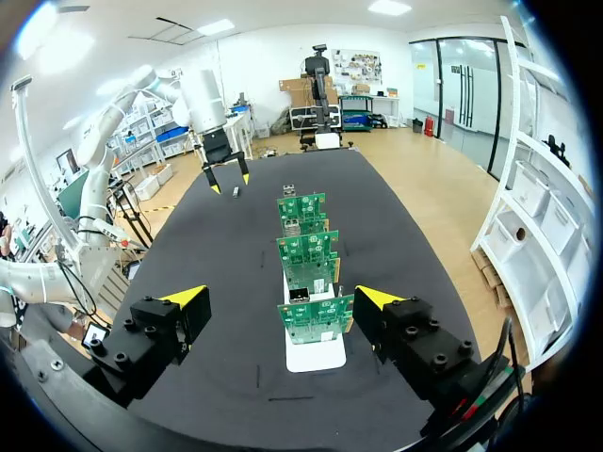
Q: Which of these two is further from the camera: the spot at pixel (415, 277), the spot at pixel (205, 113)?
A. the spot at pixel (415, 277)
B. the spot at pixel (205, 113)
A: B
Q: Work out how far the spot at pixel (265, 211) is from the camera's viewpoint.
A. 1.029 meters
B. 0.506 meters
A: B
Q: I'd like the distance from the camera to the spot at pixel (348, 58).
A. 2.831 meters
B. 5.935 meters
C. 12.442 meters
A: A
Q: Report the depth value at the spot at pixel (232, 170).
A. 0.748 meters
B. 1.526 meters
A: A
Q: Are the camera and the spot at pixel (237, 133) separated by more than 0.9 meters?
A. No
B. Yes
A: B
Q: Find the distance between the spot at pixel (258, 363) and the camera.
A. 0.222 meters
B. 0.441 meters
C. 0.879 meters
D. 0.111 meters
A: A
